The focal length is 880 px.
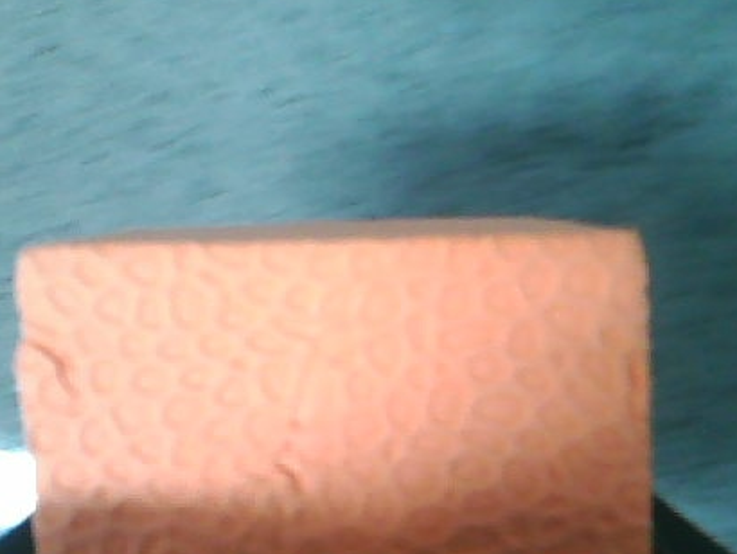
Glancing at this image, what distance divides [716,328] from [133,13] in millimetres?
144

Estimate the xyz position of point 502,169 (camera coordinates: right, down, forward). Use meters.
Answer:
(0.029, -0.023, 0.189)

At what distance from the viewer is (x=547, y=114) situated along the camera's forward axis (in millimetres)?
188

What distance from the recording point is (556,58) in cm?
18.9

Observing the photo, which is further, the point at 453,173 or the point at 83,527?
the point at 453,173

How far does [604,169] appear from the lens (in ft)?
0.611

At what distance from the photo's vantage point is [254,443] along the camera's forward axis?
75mm

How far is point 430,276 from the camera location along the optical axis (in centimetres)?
7.4

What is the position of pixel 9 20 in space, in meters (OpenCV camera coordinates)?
(-0.082, -0.059, 0.202)

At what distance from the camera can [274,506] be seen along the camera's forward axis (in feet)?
0.247

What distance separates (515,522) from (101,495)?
3.6 centimetres

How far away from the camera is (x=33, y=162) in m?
0.200

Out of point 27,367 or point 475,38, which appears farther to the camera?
point 475,38

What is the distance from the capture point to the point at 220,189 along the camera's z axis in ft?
0.641

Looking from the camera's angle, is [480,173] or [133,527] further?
[480,173]

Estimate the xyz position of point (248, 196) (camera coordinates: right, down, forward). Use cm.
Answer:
(-2.7, -1.8, 19.5)

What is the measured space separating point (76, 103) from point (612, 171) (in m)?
0.120

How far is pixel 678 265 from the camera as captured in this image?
18.4 cm

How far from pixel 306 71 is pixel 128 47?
41mm
